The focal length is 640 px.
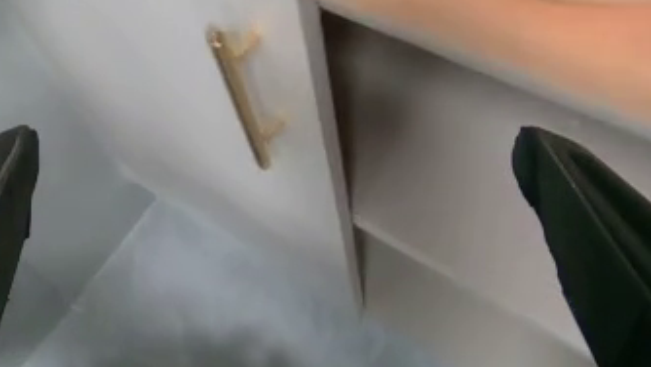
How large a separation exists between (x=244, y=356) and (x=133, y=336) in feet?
0.652

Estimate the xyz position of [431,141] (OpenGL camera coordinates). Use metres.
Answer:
(0.102, 0.041, -0.651)

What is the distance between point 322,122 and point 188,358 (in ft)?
2.332

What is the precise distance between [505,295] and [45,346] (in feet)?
2.719

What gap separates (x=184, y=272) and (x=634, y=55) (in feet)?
2.917

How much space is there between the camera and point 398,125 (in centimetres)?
66.2

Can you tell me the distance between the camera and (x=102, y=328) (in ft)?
3.469

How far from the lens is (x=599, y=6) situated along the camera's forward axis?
0.274m

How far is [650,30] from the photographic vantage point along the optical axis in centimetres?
26.6

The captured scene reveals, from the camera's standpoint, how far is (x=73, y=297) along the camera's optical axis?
3.506ft

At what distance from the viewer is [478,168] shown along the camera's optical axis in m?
0.638

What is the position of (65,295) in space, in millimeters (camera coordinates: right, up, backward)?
(-450, -196, -1056)

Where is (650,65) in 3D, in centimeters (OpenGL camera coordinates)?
(12.1, 4.5, -25.7)

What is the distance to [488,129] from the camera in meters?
0.646

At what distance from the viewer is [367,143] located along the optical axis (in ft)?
2.204

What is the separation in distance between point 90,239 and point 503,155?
2.195 feet

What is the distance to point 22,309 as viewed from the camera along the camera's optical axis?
99.9 centimetres

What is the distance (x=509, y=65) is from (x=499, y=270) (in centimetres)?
35.4
